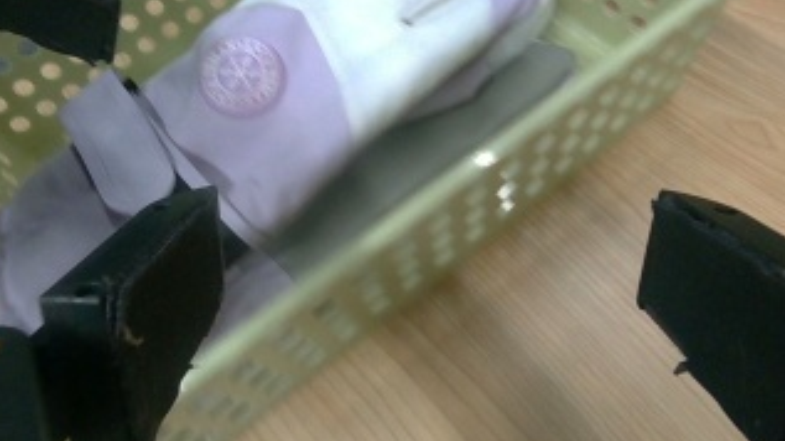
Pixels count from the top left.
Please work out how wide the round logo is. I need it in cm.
2.9 cm

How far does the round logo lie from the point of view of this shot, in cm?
19.1 cm

